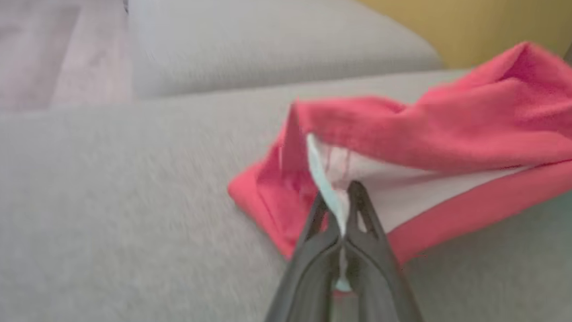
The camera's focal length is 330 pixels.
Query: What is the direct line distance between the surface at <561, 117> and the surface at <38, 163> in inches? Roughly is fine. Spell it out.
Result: Thirteen inches
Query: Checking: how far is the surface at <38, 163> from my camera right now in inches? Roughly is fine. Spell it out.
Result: Ten inches
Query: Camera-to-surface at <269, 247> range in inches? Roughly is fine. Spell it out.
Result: Seven inches
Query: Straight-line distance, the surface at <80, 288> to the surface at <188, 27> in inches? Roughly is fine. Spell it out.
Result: Twenty inches
